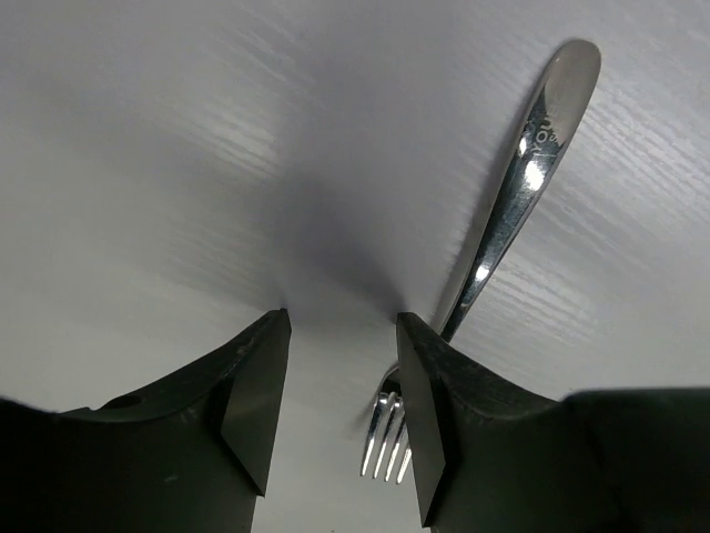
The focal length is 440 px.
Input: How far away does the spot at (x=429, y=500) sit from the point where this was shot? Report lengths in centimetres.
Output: 9.2 centimetres
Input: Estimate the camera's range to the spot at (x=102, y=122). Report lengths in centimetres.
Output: 12.3 centimetres
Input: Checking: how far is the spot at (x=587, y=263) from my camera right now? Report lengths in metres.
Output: 0.137 metres
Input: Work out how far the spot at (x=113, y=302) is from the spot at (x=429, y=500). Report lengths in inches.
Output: 5.0 inches
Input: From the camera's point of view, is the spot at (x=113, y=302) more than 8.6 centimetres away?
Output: yes
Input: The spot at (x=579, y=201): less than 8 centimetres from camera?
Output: no
